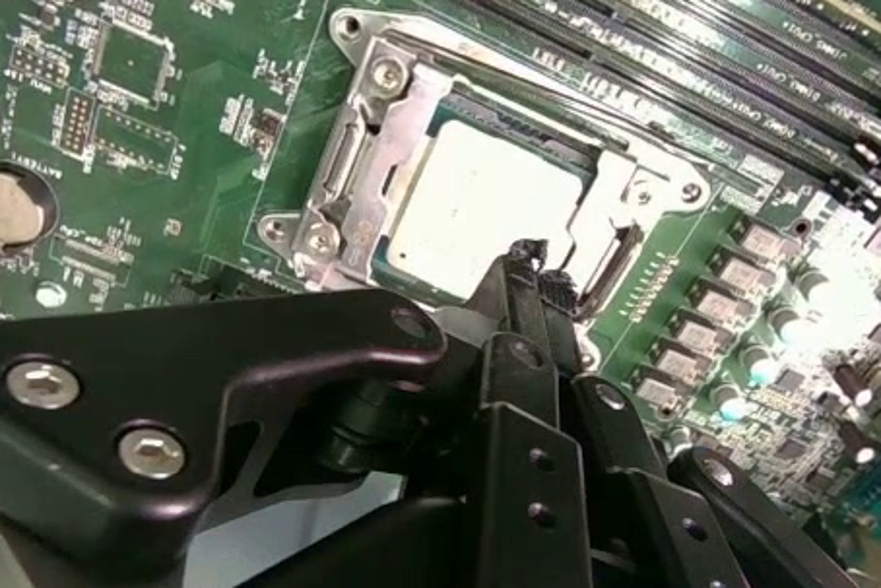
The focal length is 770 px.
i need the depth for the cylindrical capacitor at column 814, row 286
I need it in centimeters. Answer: approx. 20.3cm
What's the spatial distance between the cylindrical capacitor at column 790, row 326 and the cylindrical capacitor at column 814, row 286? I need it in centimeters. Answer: approx. 1.3cm
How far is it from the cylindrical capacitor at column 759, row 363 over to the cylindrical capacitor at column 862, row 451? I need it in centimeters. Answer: approx. 4.5cm
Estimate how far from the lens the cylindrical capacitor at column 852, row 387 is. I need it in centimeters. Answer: approx. 21.7cm
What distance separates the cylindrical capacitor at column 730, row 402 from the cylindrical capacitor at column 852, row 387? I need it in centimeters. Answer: approx. 3.4cm
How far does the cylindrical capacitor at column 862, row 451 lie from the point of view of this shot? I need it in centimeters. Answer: approx. 22.5cm
